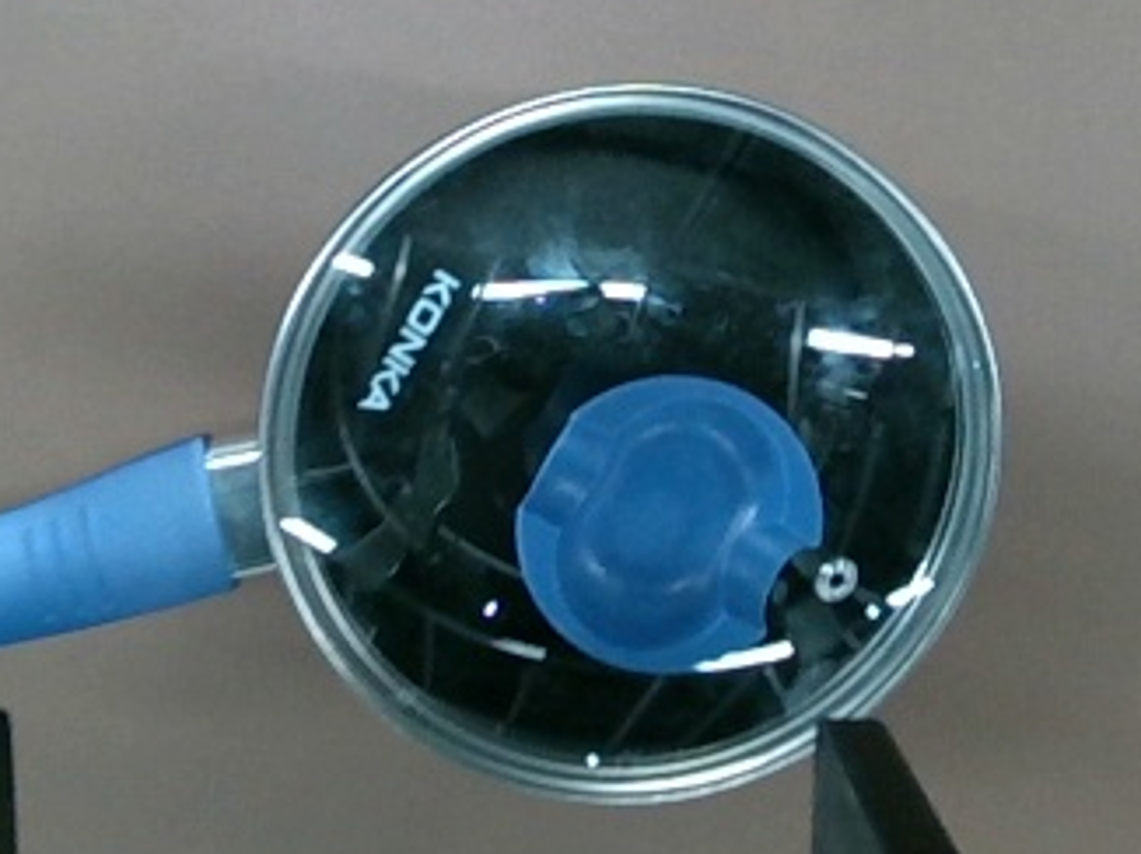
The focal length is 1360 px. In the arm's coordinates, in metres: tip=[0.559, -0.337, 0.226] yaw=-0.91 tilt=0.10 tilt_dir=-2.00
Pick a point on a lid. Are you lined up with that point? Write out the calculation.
Lid: at (425, 390)
Going straight down, the gripper lands at: (428, 407)
Gap right in the picture ~ -0.001 m
Gap up in the picture ~ 0.004 m
Picture right, in the arm's axes = (cos(yaw), sin(yaw)) = (cos(-0.91), sin(-0.91)) = (0.614, -0.790)
Picture up, in the arm's axes = (-sin(yaw), cos(yaw)) = (0.790, 0.614)
Move = gap right * picture right + gap up * picture up = -0.001 * (0.614, -0.790) + 0.004 * (0.790, 0.614) = (0.003, 0.003) m
New position = tip + move = (0.559, -0.337) + (0.003, 0.003) = (0.562, -0.334) m
Distance to move = sqrt(0.003**2 + 0.003**2) = 0.004 m
Lined up (within 0.02 m)? 0.004 < 0.02, so yes
